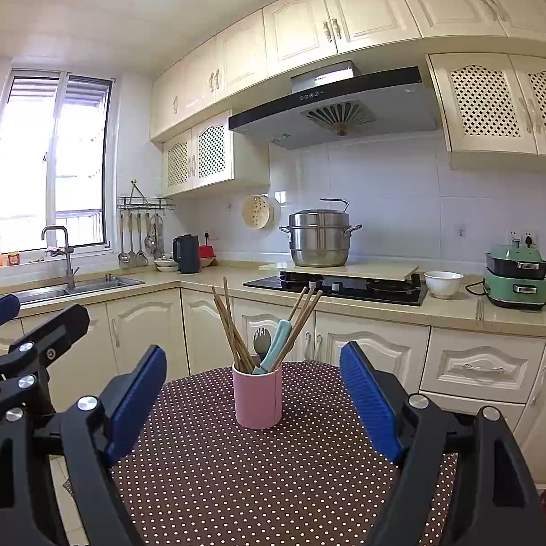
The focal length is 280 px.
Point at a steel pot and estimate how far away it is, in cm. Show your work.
Location: (318, 233)
Endpoints: (290, 253), (349, 223)
Size in pixels = √((349 - 290)² + (253 - 223)²) = 66 px
True size ≈ 29.1 cm
Depth = focal length · true size / size in pixels = 280 · 29.1 / 66 = 123.5 cm
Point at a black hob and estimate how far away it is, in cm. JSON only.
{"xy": [408, 292], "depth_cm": 93.9}
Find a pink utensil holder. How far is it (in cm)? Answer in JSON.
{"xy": [257, 394], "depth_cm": 40.8}
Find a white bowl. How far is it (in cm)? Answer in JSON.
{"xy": [443, 284], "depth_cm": 79.3}
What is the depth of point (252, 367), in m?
0.46
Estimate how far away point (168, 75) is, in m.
1.62
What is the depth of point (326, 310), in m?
0.92
